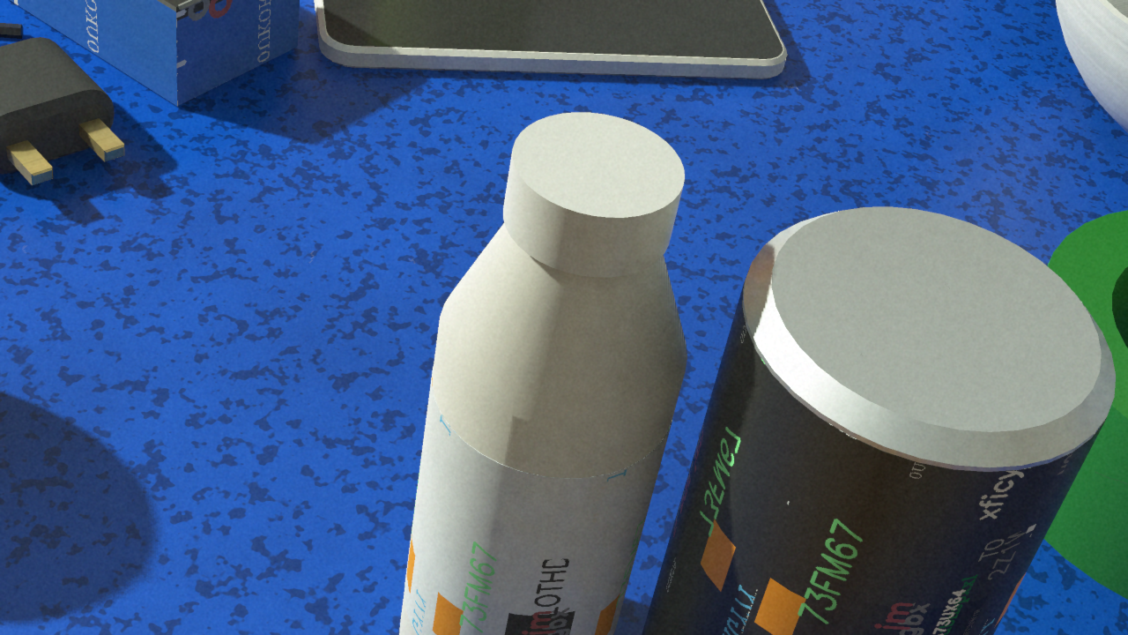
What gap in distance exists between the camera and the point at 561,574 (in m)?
0.315

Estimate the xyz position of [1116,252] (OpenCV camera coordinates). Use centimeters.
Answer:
(14.7, -1.7, 42.9)

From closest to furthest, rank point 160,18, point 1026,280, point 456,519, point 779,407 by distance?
point 779,407, point 1026,280, point 456,519, point 160,18

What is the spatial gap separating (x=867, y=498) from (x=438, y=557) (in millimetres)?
96

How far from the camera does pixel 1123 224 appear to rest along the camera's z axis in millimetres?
440

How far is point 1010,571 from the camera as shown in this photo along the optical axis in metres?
0.285

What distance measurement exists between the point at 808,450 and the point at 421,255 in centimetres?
21.4

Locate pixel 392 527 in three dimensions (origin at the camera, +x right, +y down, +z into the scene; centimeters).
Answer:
(-4.1, 5.0, 38.5)

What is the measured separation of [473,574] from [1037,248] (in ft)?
0.863

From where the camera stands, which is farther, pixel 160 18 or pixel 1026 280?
pixel 160 18

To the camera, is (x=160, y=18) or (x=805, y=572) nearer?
(x=805, y=572)

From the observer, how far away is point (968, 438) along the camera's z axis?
25.8 centimetres

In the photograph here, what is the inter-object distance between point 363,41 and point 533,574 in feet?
0.850

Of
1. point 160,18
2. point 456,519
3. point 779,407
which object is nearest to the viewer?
point 779,407

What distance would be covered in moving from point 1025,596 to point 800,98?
0.214 m

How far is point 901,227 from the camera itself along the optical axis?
29.6cm

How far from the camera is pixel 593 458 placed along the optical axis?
29.3 centimetres

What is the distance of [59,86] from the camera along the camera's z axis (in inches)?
18.15

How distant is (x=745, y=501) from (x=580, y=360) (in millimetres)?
39

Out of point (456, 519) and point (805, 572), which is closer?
point (805, 572)

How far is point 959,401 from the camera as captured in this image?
263 mm

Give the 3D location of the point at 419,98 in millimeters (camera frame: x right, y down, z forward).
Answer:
(-46, -70, 519)

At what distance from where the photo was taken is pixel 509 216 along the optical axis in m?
0.279
